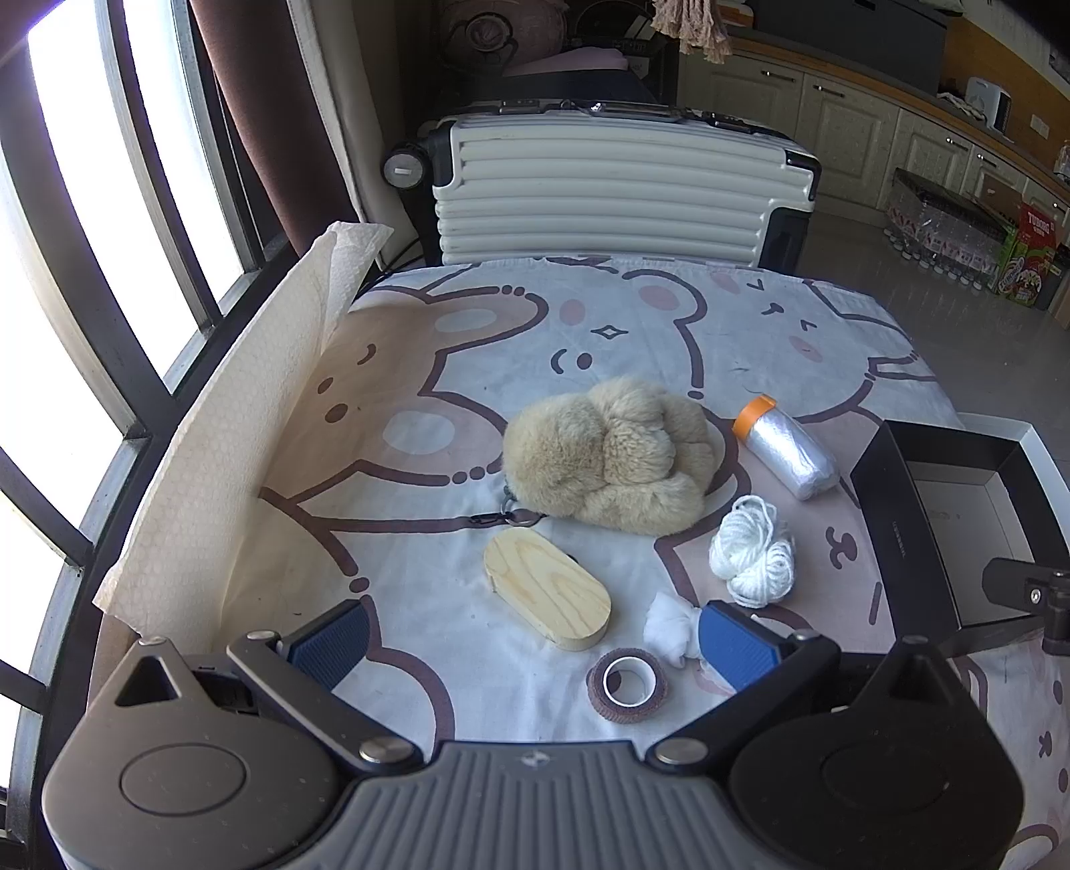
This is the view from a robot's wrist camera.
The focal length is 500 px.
- Which way along the image's horizontal axis does the empty black box at (x=950, y=529) need to go to meet the wooden oval block at (x=547, y=591)? Reply with left or right.
= left
- which way does the beige fluffy plush move in the image to get to the white cotton wad, up or down?
= down
- Horizontally in the photo, is the path from the empty black box at (x=950, y=529) to the beige fluffy plush to the right or to the left?
= left
- Is the width of the wooden oval block at (x=547, y=591) too great for fingers that open to 7 centimeters?
= no
